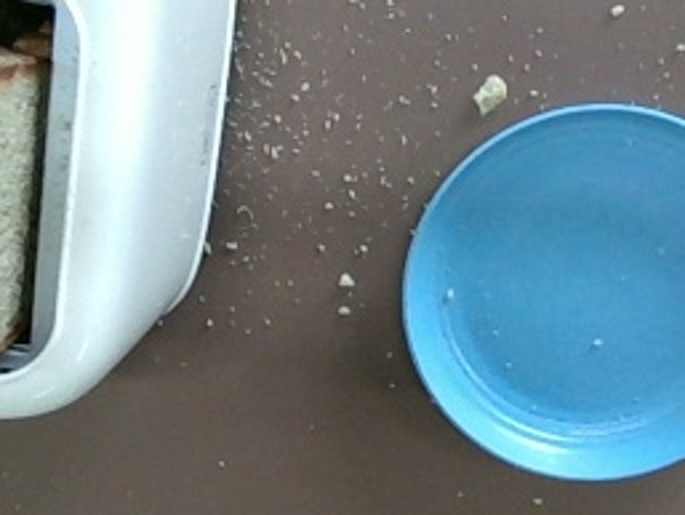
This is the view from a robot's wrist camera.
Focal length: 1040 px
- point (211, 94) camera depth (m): 0.48
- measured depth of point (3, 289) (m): 0.38
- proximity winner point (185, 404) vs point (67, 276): point (67, 276)
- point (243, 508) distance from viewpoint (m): 0.58
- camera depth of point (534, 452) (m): 0.54
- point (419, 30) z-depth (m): 0.51
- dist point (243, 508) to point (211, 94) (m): 0.23
